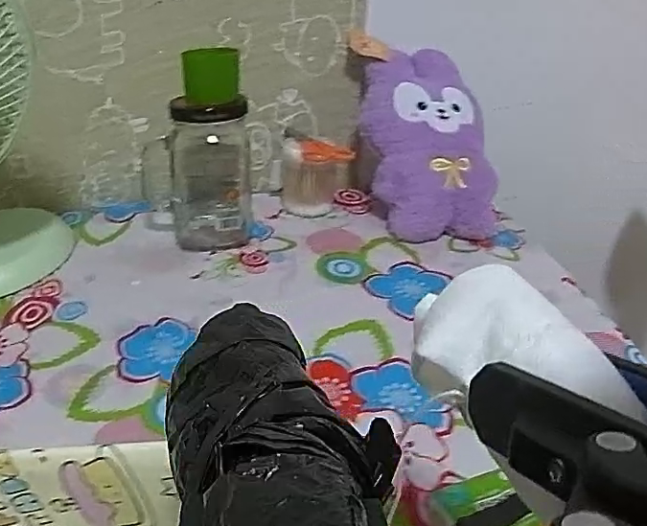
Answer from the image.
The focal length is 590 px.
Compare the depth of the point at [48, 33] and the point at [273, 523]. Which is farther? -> the point at [48, 33]
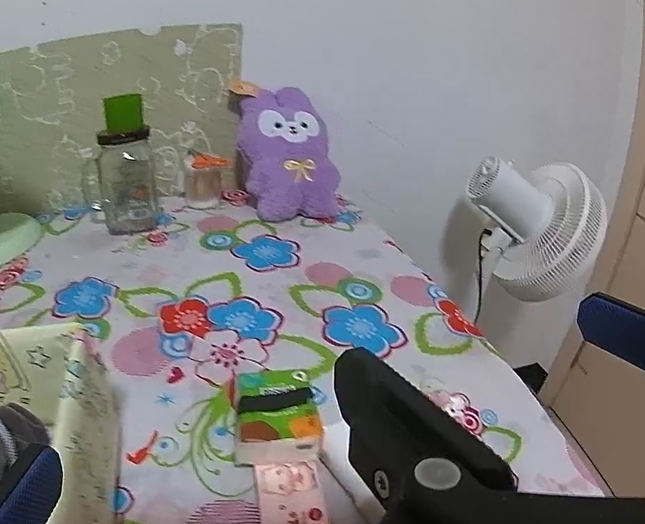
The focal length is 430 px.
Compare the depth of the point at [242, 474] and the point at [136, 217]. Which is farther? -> the point at [136, 217]
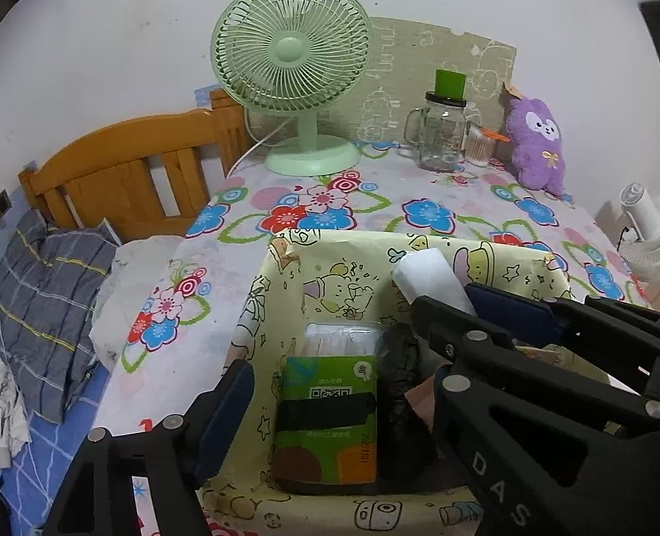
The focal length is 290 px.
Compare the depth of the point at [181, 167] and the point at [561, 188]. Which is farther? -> the point at [181, 167]
